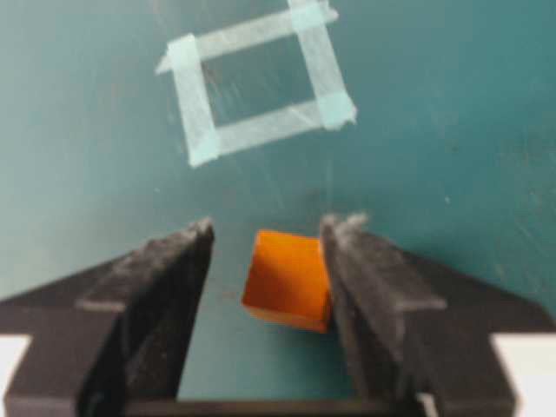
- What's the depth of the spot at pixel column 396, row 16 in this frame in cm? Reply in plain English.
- 23 centimetres.
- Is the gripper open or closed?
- The gripper is open, with a gap between its two fingers.
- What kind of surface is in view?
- A flat, dark teal surface
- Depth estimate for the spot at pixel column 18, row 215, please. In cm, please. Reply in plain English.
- Somewhere near 22 centimetres.
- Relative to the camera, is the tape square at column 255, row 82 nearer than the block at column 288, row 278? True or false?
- False
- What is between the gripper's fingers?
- An orange block is between the gripper's fingers.
